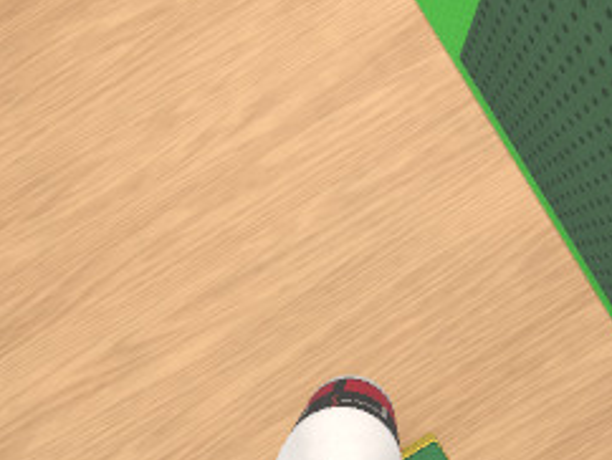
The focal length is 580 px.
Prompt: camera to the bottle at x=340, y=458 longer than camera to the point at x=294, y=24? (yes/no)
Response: No

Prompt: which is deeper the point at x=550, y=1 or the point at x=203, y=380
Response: point at x=550, y=1

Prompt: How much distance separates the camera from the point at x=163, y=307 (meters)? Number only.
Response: 0.409

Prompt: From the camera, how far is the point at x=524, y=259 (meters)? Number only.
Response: 0.381

